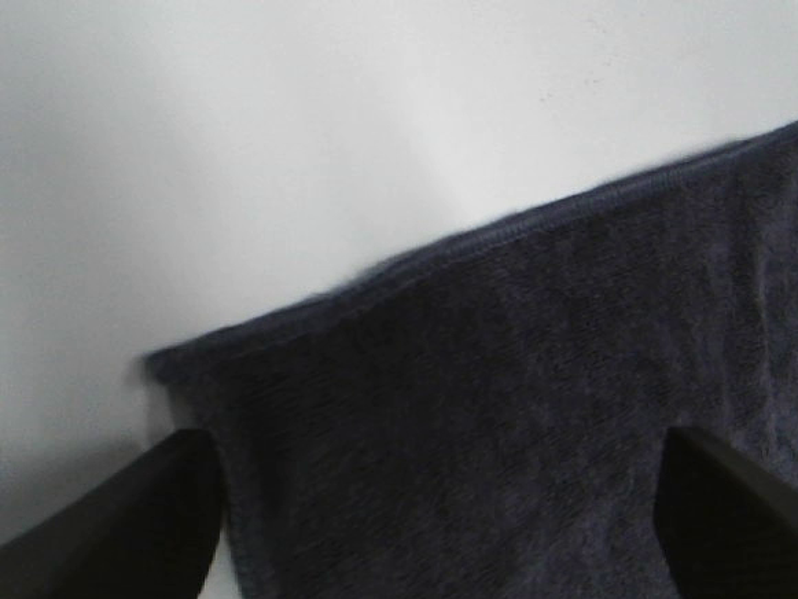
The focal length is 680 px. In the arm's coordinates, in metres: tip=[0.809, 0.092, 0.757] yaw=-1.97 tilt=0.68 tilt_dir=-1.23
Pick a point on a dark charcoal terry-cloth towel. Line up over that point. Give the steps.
Dark charcoal terry-cloth towel: at (441, 429)
Spot straight below the gripper: (364, 455)
Offset right in the image ≈ 0.020 m
Offset up in the image ≈ 0.004 m
Image right, in the arm's axes = (cos(yaw), sin(yaw)) = (cos(-1.97), sin(-1.97)) = (-0.389, -0.921)
Image up, in the arm's axes = (-sin(yaw), cos(yaw)) = (0.921, -0.389)
Move = offset right * image right + offset up * image up = 0.020 * (-0.389, -0.921) + 0.004 * (0.921, -0.389) = (-0.004, -0.020) m
New position = tip + move = (0.809, 0.092) + (-0.004, -0.020) = (0.805, 0.072) m
Length of the move = sqrt((-0.004)^2 + (-0.020)^2) = 0.02040 m
Lined up before the move (within 0.02 m)? 0.02040 >= 0.02, so no
